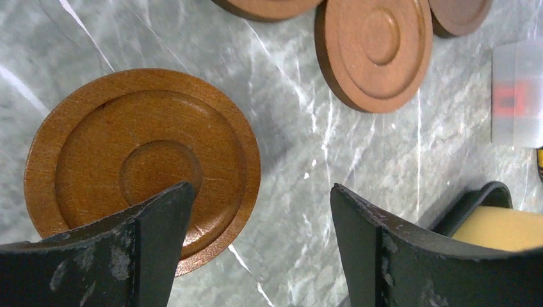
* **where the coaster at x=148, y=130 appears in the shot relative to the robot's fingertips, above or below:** above
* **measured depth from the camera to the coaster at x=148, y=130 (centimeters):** 13.5
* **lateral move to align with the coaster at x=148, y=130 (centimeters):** 5.4 to the left
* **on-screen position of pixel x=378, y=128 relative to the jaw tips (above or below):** above
